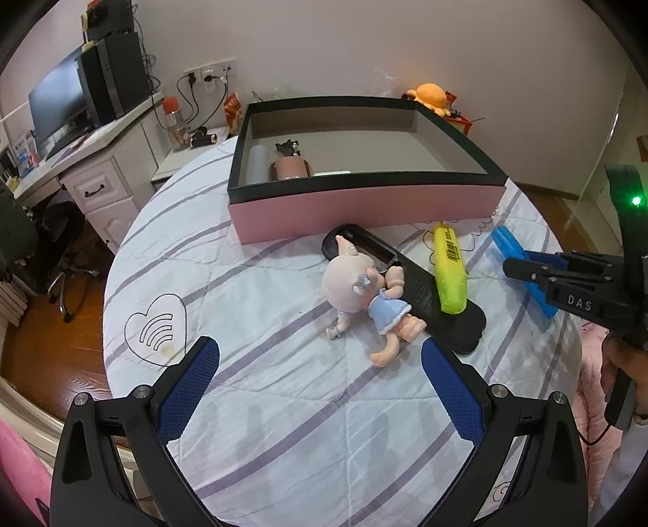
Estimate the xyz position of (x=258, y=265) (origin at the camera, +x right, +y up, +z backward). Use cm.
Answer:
(-4.8, 0.1, -19.9)

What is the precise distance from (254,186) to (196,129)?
1.137 metres

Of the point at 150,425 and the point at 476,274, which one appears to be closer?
the point at 150,425

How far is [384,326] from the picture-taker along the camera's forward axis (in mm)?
145

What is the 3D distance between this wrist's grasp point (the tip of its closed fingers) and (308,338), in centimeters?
3.6

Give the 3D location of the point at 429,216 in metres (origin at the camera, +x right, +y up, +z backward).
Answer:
(0.111, 0.050, -0.227)

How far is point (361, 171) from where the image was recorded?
0.279m

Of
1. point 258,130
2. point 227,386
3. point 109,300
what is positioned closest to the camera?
point 227,386

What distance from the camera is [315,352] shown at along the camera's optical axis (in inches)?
6.21

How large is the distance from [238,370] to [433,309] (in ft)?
0.466

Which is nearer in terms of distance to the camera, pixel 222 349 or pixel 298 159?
pixel 222 349

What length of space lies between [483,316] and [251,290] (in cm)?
18.3

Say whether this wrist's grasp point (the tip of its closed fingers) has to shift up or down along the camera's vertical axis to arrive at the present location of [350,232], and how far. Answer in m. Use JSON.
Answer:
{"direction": "up", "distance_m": 0.063}

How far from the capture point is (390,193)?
0.199 m

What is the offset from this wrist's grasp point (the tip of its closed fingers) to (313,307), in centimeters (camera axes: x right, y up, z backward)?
(-0.3, 0.5, -4.7)

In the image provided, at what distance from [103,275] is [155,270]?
1359mm

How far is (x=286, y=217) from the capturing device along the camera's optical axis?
0.660ft

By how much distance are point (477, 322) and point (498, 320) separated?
31 mm

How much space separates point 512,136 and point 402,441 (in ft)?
6.247

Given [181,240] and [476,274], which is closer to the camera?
[476,274]

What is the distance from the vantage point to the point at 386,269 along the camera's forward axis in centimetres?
18.3

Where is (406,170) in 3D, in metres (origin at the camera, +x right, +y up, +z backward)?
(0.112, 0.122, -0.285)

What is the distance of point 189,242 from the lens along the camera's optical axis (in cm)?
21.4

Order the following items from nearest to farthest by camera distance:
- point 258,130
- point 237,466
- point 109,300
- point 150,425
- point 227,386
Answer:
1. point 150,425
2. point 237,466
3. point 227,386
4. point 109,300
5. point 258,130

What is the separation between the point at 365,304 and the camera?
0.155 m

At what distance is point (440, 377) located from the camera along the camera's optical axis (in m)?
0.088

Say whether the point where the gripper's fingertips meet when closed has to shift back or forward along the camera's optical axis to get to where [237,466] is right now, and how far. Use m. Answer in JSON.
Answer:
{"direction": "back", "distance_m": 0.022}
